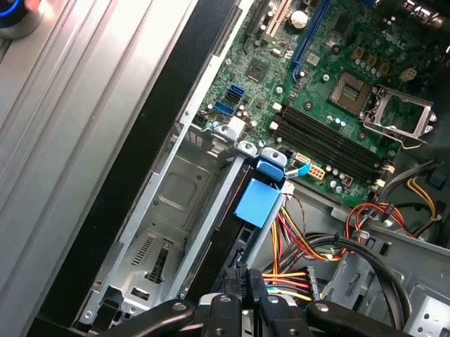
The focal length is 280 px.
The camera is separated from the small square chip @ (256, 71) by 12in.
